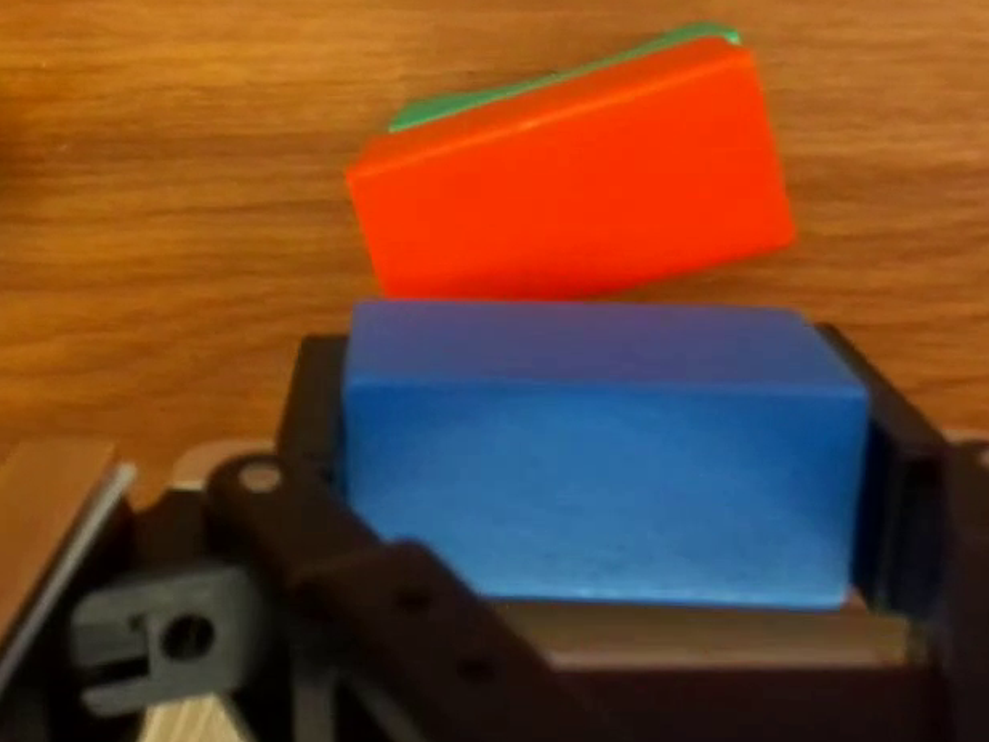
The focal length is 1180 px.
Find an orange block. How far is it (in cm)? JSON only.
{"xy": [581, 180], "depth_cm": 17.1}
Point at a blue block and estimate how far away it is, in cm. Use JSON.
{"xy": [605, 496], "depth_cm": 14.2}
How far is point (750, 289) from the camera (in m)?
0.23
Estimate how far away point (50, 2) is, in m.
0.23
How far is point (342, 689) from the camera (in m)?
0.09
